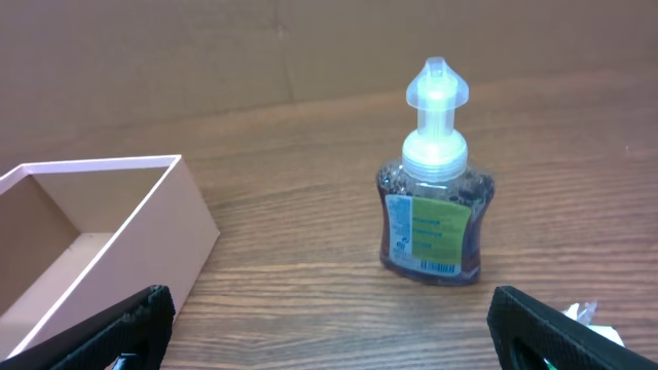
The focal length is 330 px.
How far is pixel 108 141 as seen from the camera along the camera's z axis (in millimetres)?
606

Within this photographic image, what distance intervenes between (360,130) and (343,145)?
46mm

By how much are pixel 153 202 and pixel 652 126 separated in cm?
55.7

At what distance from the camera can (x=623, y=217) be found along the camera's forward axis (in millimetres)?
305

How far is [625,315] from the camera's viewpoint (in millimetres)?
237

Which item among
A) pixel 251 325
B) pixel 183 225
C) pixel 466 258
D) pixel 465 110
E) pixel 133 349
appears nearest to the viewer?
pixel 133 349

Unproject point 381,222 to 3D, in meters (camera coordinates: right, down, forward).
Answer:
(0.058, 0.040, 0.345)

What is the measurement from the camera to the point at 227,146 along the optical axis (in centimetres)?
52.5

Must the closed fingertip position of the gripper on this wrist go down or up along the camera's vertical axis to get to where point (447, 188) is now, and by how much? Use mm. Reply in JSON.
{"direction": "up", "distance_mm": 32}

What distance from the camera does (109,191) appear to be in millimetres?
346

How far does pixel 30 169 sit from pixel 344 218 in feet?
1.08

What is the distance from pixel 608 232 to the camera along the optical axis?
294mm

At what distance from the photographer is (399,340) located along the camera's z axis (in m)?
0.25

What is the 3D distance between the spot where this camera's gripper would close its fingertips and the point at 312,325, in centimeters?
18.9

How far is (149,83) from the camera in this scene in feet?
1.97

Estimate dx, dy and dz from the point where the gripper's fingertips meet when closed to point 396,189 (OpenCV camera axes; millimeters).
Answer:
(49, -31, 139)

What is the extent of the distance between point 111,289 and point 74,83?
55.8cm

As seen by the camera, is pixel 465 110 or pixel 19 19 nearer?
pixel 465 110

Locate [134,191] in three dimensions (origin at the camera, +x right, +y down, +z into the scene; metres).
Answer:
(-0.197, 0.008, 0.341)

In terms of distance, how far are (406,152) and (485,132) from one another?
0.28 meters

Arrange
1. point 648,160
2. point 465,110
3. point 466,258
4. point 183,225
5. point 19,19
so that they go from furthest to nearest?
point 19,19, point 465,110, point 648,160, point 183,225, point 466,258

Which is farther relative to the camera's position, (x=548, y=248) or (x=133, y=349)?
(x=548, y=248)

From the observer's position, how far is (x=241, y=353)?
25.7 cm

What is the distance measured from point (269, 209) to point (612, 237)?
33.1 cm

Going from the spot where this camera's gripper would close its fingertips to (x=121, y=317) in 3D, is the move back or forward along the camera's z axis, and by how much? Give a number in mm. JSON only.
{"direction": "back", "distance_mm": 21}

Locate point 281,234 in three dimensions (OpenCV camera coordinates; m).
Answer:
(-0.047, 0.054, 0.353)

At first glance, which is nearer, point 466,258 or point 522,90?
point 466,258
